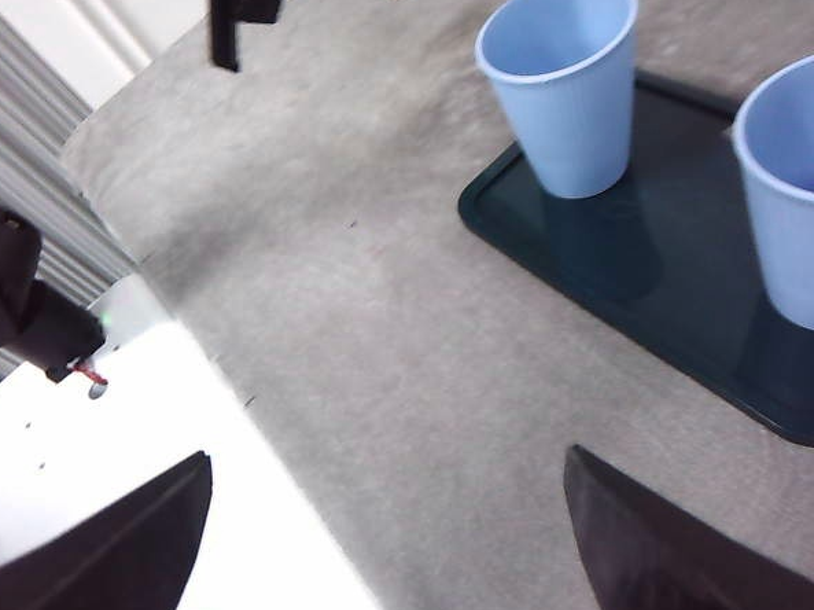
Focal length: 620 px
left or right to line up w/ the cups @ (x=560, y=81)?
Right, that's it.
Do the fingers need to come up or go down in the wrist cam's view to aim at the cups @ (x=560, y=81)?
Needs to go up.
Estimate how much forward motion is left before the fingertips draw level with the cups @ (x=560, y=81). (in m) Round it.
Close to 0.23 m.
